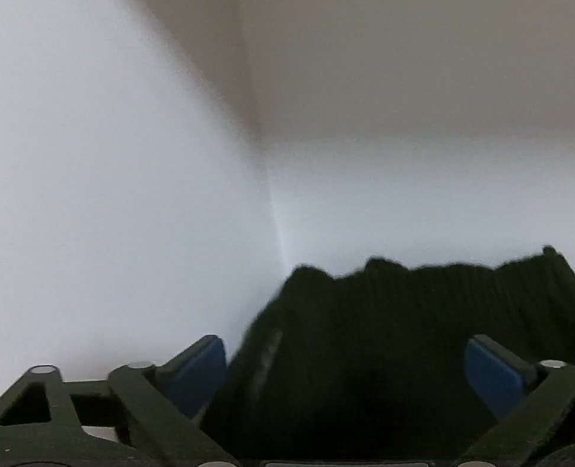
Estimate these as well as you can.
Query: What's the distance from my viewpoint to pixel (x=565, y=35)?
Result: About 25.2 centimetres.
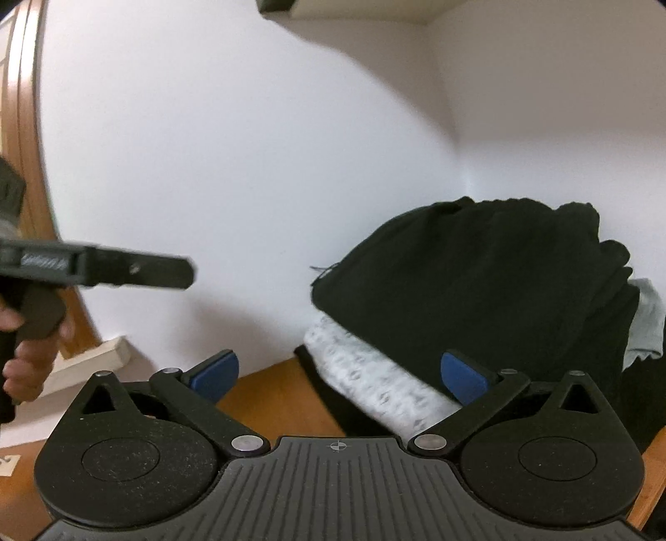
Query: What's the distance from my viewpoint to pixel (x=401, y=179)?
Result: About 43.9 centimetres.
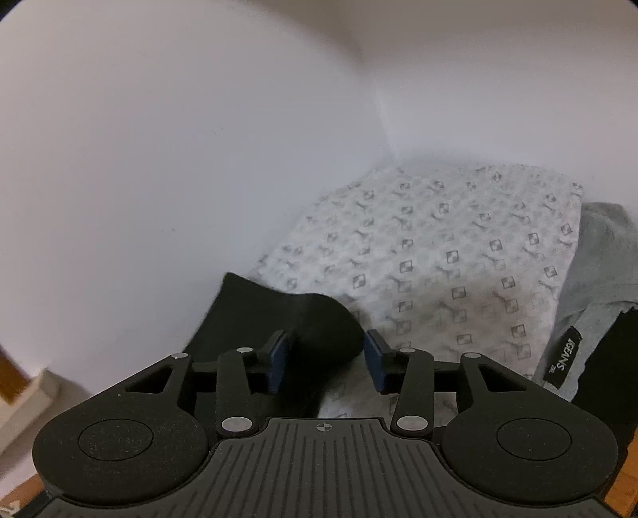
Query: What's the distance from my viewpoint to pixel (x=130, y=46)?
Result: About 25.7 centimetres.
